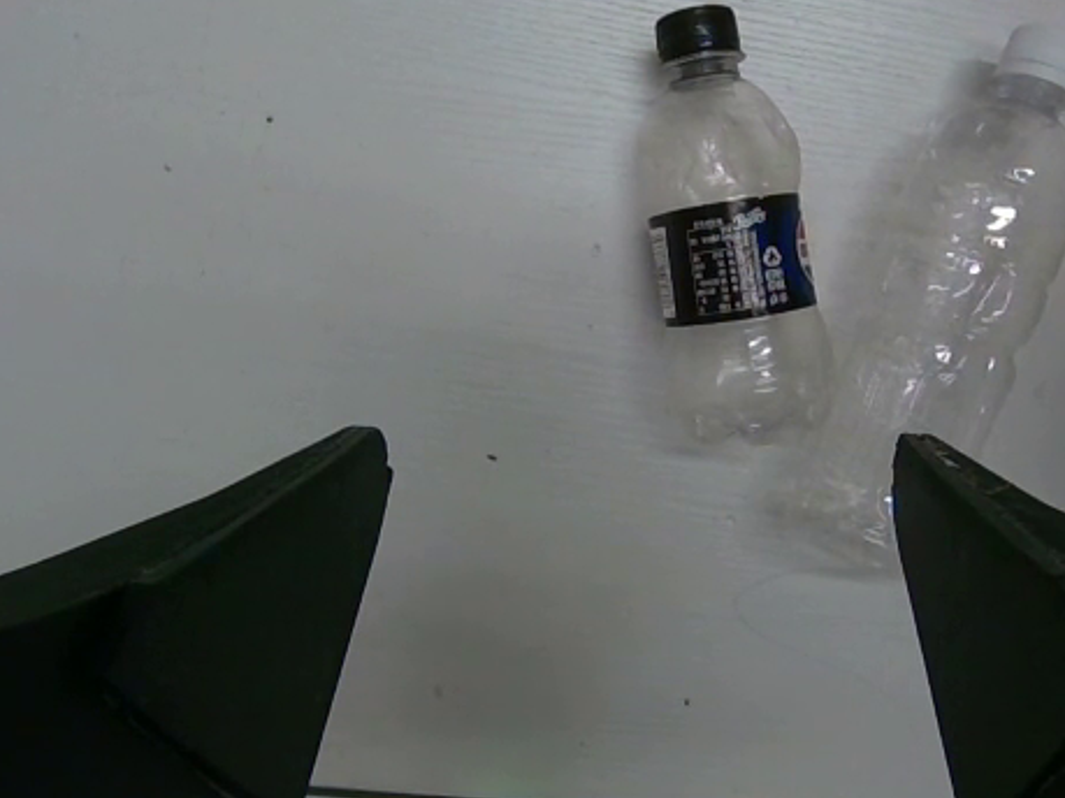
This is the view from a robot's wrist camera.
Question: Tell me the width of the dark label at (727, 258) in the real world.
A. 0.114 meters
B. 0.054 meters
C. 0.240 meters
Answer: B

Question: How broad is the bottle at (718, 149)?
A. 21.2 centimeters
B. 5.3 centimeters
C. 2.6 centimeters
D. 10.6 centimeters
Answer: B

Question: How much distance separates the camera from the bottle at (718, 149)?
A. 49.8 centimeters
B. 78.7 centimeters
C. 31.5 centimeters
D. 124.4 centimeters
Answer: C

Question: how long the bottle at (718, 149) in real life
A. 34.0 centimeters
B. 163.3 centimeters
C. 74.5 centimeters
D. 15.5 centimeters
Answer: D

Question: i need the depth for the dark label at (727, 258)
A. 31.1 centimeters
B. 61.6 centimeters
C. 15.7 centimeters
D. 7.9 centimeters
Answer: A

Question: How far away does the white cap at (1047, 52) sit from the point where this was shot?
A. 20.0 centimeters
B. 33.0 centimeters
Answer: B

